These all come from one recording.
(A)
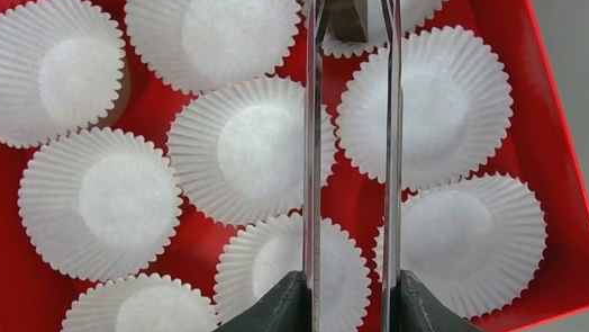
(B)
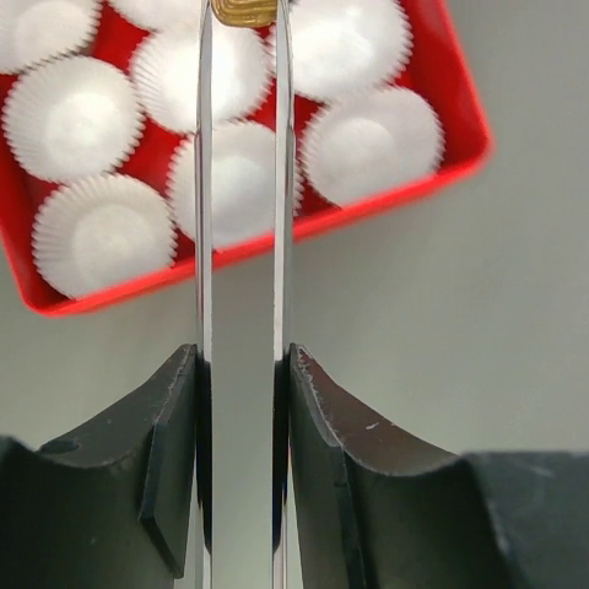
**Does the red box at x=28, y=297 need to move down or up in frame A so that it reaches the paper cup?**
up

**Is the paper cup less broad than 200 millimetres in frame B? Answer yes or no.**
yes

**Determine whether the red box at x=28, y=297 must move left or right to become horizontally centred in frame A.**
right

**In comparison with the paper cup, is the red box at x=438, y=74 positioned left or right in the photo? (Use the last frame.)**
right

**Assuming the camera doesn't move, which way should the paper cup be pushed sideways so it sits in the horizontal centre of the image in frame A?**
right

